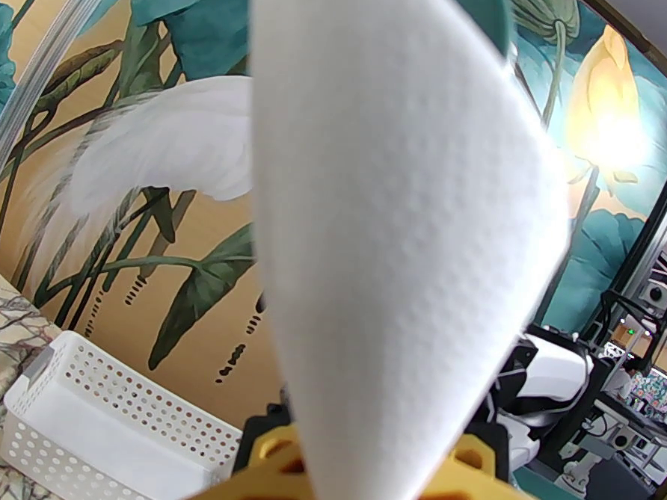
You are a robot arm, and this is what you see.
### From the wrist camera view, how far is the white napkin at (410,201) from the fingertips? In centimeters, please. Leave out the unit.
6.4

